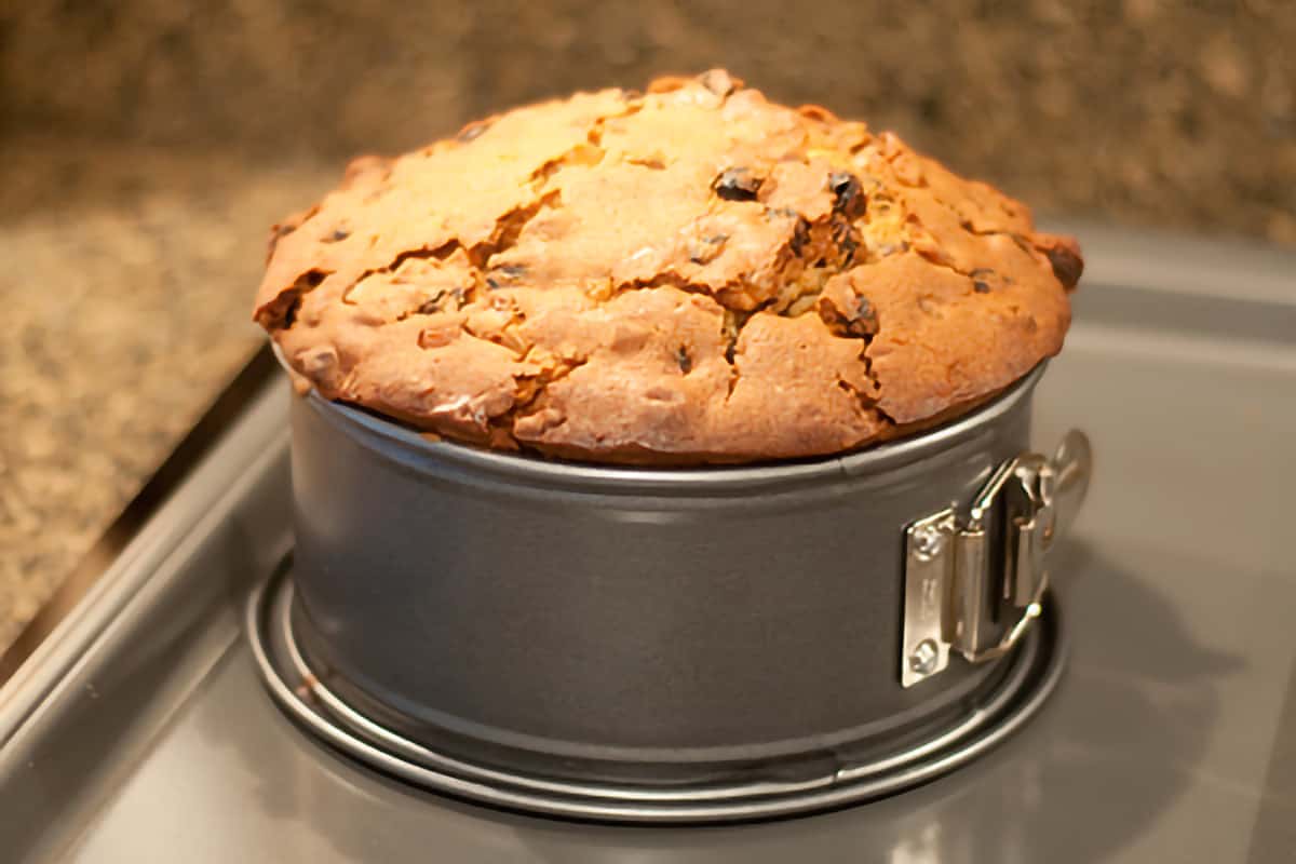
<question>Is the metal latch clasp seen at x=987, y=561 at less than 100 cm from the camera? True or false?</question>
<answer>true</answer>
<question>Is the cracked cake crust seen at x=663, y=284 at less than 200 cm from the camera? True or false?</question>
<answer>true</answer>
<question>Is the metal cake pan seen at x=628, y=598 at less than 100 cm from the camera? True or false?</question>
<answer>true</answer>
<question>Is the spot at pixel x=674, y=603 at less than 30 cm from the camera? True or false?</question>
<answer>false</answer>
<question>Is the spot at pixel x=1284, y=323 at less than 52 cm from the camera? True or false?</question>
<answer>false</answer>
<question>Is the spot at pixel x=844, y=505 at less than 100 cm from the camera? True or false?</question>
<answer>true</answer>
